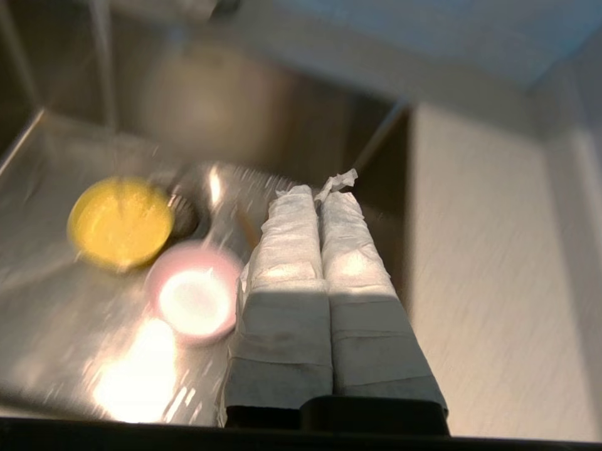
Pick the nearer of point (41,378) and point (463,33).

point (41,378)

Pick the nearer of point (264,32) and point (484,406).

point (484,406)

the depth at point (537,41)? Round it.

~51 centimeters

How far is point (167,151) from me, looking through this camera? Round it.

~60 centimeters

